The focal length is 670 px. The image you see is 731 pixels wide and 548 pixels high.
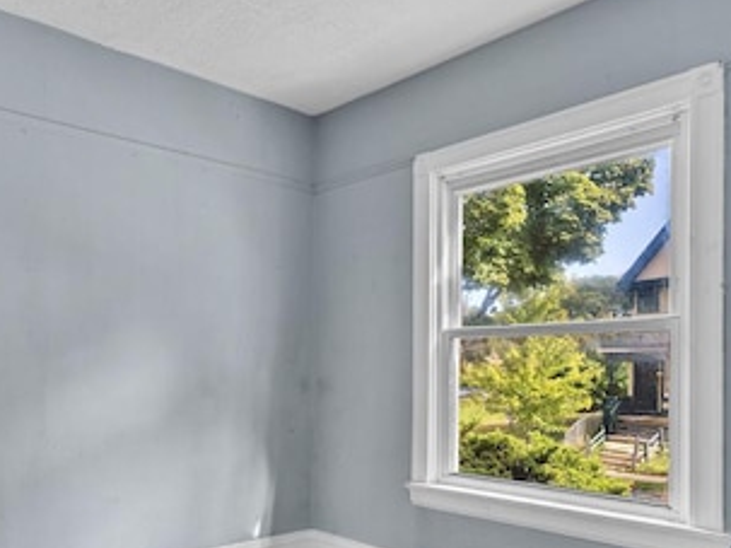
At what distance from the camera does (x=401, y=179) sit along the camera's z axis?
3.54 m

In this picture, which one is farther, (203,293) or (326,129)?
(326,129)

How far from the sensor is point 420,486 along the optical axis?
10.4 ft

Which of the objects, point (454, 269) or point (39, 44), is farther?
point (454, 269)

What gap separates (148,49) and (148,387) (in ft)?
5.16

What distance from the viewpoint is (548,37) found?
3.04 meters

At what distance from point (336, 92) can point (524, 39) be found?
1023 millimetres

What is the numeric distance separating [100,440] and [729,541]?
2.43 metres

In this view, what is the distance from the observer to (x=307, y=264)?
3.90m

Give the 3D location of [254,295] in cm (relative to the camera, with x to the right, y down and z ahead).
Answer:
(-62, 12, 360)

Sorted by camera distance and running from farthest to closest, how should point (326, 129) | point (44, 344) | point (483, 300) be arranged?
point (326, 129) > point (483, 300) > point (44, 344)

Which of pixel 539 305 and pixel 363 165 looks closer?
pixel 539 305

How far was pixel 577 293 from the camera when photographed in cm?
292

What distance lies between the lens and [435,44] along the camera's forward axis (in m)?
3.24

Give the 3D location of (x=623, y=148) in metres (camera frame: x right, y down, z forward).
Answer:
(0.98, -0.48, 2.85)

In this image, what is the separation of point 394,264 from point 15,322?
6.01 ft

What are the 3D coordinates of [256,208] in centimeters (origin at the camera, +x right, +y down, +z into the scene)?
(-61, -35, 366)

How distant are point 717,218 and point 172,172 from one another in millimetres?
2297

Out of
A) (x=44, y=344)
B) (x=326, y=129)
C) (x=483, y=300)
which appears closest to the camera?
(x=44, y=344)

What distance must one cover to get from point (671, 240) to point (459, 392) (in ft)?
3.75

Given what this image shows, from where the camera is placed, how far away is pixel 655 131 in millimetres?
2757

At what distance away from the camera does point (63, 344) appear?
2.76 meters

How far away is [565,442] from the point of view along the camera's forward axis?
2.88 m
